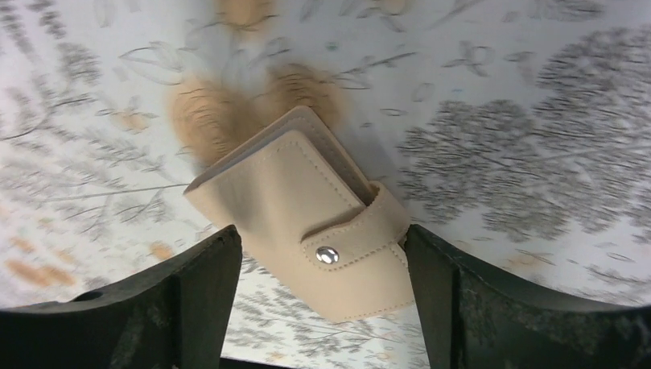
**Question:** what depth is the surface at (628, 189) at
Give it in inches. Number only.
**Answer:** 4.8

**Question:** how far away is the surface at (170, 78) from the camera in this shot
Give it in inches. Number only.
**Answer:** 5.4

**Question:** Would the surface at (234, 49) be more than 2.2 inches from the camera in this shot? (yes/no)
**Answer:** yes

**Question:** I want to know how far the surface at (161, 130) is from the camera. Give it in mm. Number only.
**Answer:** 156

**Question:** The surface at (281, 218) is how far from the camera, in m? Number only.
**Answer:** 0.134

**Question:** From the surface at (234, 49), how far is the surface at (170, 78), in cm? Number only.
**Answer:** 3.3

